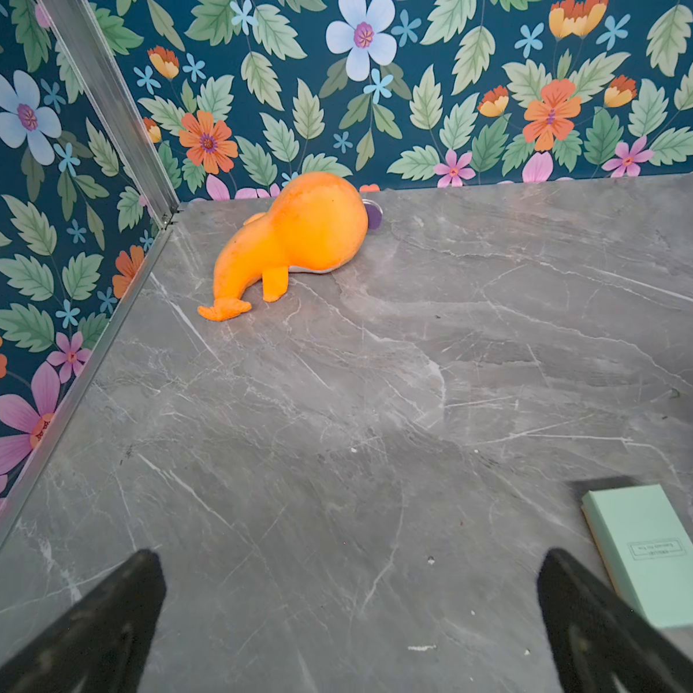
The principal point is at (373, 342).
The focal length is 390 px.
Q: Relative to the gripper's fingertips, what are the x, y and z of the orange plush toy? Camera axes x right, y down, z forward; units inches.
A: (-2.2, -6.6, 13.4)
